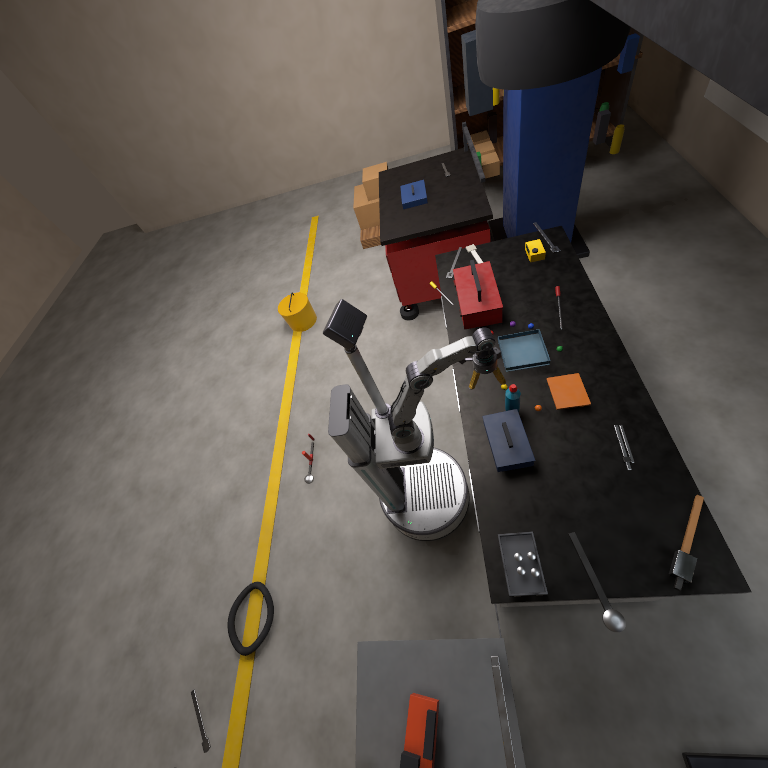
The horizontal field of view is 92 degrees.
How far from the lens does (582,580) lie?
1.37 metres

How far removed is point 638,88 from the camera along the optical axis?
432.5 centimetres

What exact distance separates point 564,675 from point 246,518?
87.37 inches

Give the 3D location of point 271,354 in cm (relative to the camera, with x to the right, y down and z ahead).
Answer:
(-114.7, -30.1, 373.4)

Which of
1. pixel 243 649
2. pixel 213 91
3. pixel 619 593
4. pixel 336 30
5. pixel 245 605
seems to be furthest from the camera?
pixel 213 91

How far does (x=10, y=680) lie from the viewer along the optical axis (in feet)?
8.43

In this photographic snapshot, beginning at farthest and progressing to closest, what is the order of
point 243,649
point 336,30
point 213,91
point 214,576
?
point 213,91
point 336,30
point 214,576
point 243,649

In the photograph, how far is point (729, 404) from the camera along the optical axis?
2.36 metres

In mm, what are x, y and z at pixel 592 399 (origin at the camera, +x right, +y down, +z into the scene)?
(995, 74, 1748)

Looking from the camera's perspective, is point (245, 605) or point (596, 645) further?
point (245, 605)

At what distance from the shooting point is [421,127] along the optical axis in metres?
5.01

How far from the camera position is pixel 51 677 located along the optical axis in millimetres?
2507

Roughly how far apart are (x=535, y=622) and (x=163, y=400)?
12.275 feet

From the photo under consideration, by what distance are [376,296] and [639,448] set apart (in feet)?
9.16

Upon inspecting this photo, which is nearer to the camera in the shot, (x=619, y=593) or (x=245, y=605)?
(x=619, y=593)

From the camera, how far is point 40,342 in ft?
16.67

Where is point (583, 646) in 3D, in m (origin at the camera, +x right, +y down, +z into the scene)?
(1.032, 1.358, 1.895)

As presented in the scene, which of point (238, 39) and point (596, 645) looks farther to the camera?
point (238, 39)

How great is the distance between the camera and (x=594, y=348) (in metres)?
1.90

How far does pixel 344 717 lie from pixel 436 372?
2006 mm

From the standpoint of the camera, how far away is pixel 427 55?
14.420ft

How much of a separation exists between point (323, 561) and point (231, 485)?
1.05 m

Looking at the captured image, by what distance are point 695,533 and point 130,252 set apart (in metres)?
7.49
